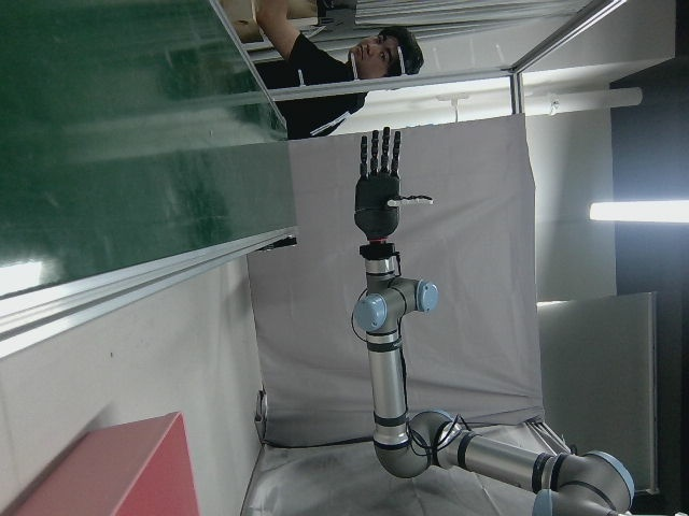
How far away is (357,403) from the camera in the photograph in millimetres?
1671

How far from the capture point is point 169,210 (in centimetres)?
32.3

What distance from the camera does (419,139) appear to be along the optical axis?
1.594 meters

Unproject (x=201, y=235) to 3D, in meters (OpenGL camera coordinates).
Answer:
(-0.115, 0.017, -0.395)

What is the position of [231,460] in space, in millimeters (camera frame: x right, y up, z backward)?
(-272, -483, -1181)

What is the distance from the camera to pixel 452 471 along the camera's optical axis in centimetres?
139.5

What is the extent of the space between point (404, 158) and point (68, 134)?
4.779 ft

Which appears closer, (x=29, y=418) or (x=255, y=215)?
(x=29, y=418)

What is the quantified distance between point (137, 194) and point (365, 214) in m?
0.972

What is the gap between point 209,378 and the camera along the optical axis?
1068 millimetres

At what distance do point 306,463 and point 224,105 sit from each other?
1.226 meters

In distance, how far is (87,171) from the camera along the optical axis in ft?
0.716

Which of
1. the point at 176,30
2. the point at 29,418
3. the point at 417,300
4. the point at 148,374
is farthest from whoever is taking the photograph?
the point at 417,300

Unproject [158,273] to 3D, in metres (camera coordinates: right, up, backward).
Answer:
(-0.110, -0.009, -0.293)

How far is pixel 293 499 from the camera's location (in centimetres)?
131.5

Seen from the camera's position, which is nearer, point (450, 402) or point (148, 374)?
point (148, 374)

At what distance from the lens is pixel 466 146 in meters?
1.590

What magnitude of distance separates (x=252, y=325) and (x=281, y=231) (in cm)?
72.8

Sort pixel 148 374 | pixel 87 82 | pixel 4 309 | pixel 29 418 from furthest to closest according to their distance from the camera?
pixel 148 374 → pixel 29 418 → pixel 87 82 → pixel 4 309

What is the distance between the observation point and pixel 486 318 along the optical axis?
1.640 metres

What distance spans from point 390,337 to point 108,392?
651 millimetres

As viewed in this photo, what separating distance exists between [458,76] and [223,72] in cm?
121.8

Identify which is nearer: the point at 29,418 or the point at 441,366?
the point at 29,418
